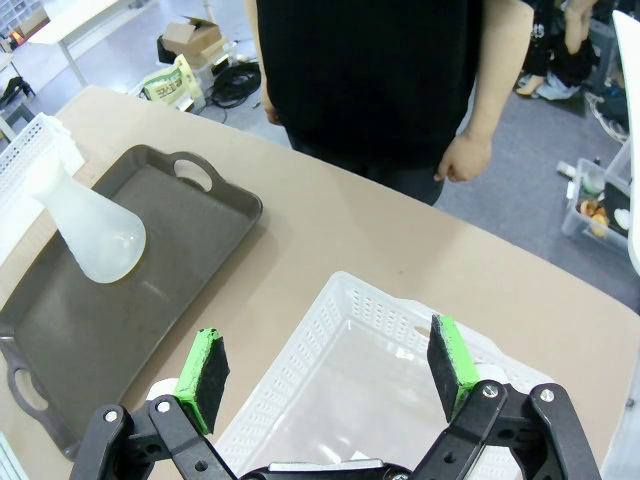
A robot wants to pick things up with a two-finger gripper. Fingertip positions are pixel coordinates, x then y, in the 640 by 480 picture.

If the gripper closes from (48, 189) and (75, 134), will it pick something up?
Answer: No

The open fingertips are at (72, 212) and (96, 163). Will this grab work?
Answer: No

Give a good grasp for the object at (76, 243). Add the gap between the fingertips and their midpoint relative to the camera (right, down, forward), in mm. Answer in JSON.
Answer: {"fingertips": [[47, 213], [70, 166]], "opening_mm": 63, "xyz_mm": [-277, -64, 311]}

